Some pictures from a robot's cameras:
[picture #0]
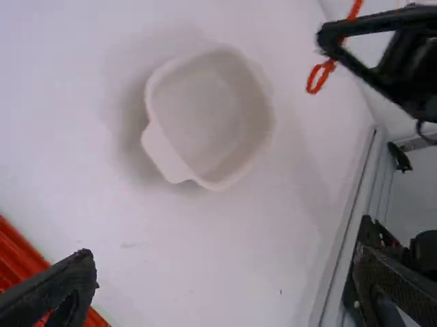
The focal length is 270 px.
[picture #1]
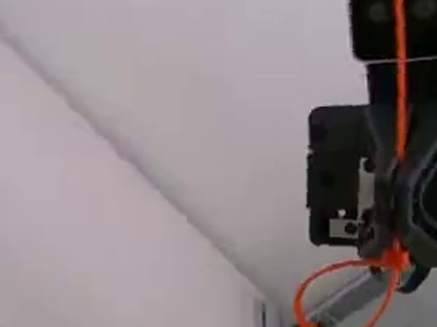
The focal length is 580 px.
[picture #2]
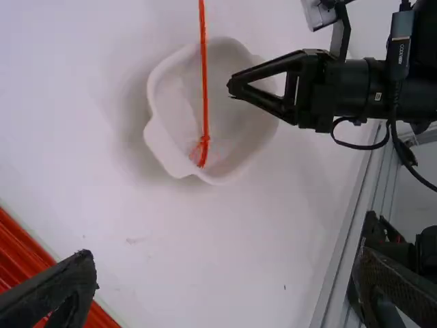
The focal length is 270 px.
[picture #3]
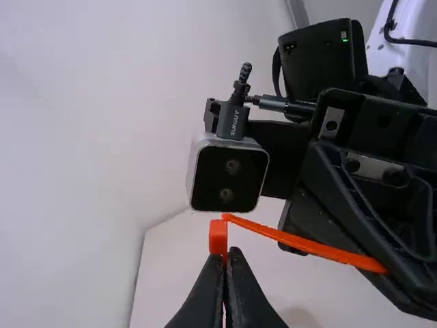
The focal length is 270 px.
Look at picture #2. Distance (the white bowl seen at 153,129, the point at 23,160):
10.2 centimeters
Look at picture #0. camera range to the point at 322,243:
47.4 centimeters
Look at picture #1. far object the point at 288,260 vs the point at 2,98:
the point at 288,260
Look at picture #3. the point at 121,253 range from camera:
80.4 centimeters
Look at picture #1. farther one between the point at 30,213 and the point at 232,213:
the point at 232,213
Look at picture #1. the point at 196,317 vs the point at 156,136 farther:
the point at 156,136
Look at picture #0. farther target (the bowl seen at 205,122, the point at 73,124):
the bowl seen at 205,122
